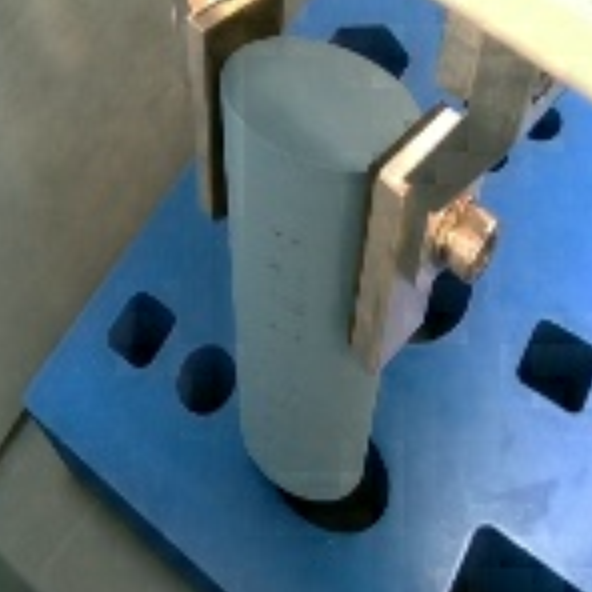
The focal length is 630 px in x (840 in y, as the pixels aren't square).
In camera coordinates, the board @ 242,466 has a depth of 21.2cm.
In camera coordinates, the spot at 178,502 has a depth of 20.8cm.
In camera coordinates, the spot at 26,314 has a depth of 28.5cm.
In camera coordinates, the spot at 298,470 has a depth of 18.6cm.
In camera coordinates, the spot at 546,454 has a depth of 20.6cm.
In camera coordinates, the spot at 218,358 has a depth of 24.0cm.
